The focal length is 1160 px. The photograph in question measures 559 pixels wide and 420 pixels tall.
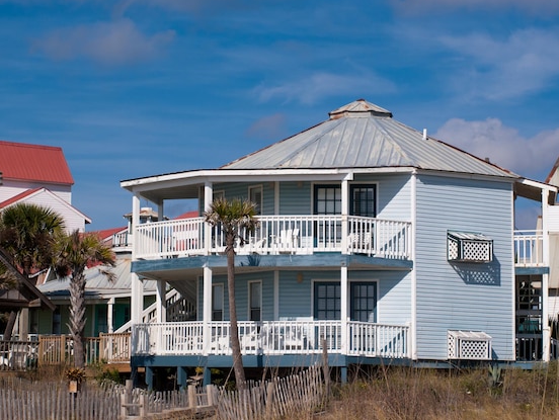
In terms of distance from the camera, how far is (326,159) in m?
32.9

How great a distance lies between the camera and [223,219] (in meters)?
28.4

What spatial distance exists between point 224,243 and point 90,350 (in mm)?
9913

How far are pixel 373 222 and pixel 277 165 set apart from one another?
11.3ft

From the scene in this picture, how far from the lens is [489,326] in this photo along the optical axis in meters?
32.4

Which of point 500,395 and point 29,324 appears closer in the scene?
point 500,395

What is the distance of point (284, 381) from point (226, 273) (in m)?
8.90

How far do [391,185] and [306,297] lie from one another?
387 cm

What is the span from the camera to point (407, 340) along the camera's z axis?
30.8 m

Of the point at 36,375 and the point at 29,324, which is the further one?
the point at 29,324

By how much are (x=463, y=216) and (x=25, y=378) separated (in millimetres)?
13551

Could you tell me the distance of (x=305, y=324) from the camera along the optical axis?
2963 cm

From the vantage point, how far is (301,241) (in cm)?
3174

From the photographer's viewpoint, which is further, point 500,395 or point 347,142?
point 347,142

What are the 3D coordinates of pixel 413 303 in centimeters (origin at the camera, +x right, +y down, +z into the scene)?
(360, 250, 3111)

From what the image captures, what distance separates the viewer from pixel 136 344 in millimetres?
31962

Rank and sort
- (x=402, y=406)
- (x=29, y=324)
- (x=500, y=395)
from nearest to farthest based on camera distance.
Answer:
(x=402, y=406) < (x=500, y=395) < (x=29, y=324)

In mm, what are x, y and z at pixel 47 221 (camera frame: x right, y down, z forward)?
(-8064, 386, 40143)

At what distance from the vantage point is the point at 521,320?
117ft

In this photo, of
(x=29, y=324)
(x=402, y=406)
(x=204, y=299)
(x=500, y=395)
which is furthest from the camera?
(x=29, y=324)

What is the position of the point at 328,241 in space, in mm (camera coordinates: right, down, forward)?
(1326, 848, 31311)

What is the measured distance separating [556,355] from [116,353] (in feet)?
42.7

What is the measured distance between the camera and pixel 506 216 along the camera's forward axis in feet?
109
